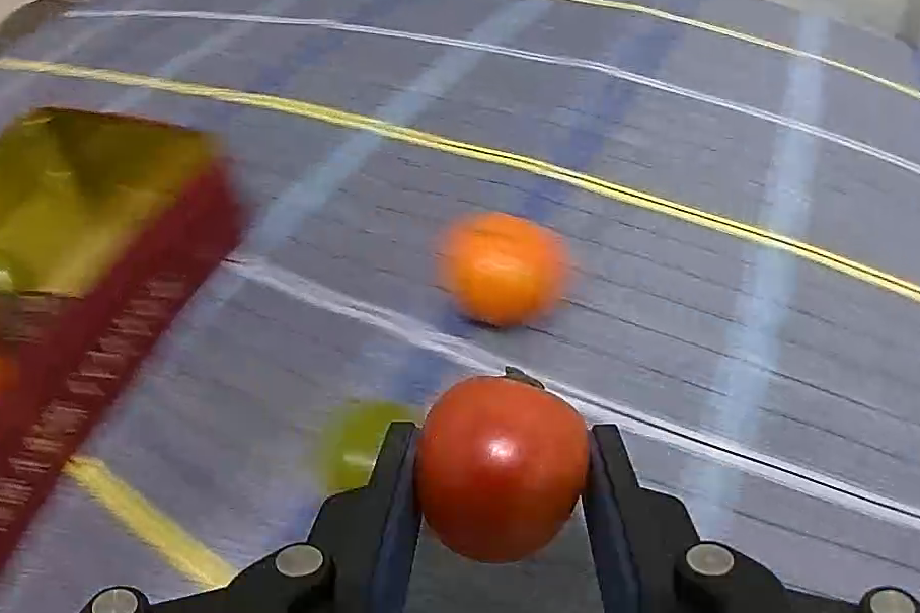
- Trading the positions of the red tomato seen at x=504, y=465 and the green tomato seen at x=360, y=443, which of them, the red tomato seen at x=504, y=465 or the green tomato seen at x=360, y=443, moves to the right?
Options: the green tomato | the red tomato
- the green tomato
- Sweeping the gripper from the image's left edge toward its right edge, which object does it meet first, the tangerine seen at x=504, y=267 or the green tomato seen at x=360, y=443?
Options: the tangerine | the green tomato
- the green tomato
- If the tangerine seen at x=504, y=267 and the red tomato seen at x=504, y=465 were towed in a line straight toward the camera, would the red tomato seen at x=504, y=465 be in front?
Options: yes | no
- yes
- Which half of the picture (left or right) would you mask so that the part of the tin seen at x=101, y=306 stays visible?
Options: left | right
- right
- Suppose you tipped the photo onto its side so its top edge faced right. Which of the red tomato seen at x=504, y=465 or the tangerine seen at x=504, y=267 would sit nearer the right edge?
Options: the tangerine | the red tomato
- the tangerine
